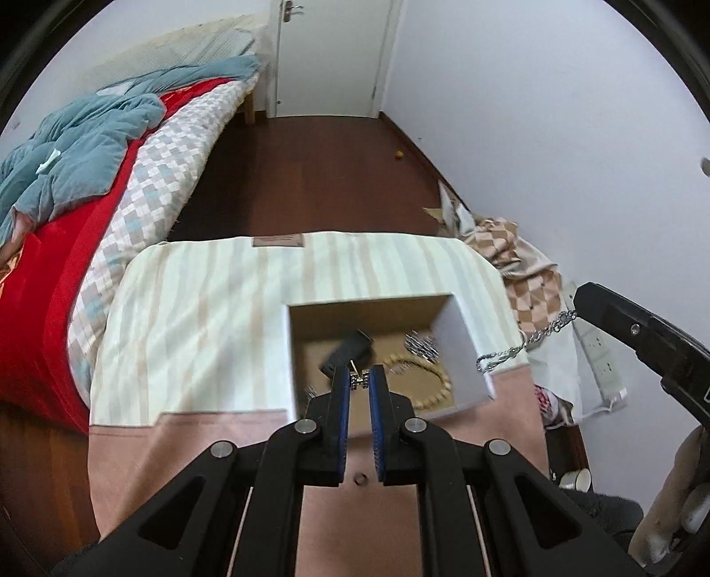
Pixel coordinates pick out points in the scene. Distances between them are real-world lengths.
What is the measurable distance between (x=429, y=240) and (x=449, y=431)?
0.28m

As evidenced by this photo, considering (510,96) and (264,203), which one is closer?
(510,96)

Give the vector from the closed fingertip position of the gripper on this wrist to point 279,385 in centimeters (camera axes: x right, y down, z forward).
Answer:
(-8.0, 5.3, 13.3)

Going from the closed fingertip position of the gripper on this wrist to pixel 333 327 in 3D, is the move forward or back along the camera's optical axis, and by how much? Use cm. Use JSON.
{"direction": "forward", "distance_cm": 15.2}

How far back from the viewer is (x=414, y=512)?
0.20m

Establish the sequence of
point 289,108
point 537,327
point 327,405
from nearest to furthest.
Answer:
point 327,405 < point 537,327 < point 289,108

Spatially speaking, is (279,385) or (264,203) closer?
(279,385)

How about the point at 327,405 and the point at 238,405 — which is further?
the point at 238,405

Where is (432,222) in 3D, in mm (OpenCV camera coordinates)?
(353, -367, 1200)

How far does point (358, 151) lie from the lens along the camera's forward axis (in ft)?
4.92

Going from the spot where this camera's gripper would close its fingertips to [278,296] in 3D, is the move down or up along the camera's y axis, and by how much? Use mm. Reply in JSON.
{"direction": "up", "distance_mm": 40}

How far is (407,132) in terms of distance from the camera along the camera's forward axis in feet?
5.21

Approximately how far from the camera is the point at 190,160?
50.9 centimetres

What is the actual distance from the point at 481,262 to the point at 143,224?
1.908 ft

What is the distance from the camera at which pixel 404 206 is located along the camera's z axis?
123.7cm

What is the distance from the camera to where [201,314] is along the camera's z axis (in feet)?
0.94

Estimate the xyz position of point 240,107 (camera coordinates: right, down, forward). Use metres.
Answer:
(-0.898, -1.486, 1.561)

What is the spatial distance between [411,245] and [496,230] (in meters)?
0.46

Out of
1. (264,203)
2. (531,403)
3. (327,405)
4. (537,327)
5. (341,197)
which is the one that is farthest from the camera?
(341,197)

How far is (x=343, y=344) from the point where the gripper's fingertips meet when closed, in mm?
116

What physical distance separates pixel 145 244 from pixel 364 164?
52.23 inches

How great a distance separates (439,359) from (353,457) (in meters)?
0.15

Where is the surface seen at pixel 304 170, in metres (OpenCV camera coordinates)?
(-0.278, -0.683, 1.296)

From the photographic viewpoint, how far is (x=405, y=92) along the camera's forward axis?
1455 mm

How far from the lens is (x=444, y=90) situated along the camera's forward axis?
1073mm

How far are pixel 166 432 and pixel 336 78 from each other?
7.534 ft

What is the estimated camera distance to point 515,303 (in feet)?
2.31
